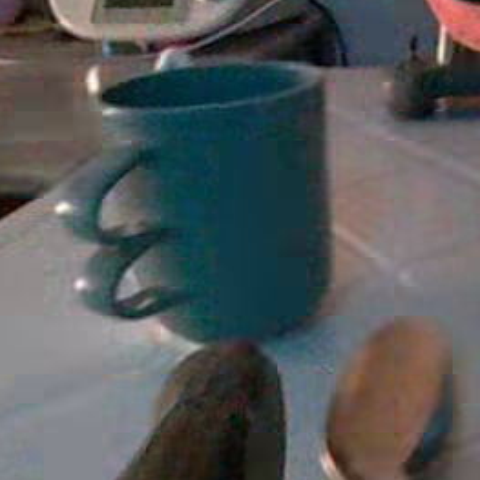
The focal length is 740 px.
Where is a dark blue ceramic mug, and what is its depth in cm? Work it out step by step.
Pixel: (218, 201)
Endpoints: (55, 202), (329, 202)
Size in the image = 329 - 55 = 274 px
Actual size ≈ 8.9 cm
Depth = focal length · actual size / size in the image = 740 · 8.9 / 274 = 24.0 cm
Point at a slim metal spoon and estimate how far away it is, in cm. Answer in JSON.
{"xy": [373, 457], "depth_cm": 20.1}
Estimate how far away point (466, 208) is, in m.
0.390
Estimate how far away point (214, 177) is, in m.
0.225
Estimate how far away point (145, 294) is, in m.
0.245
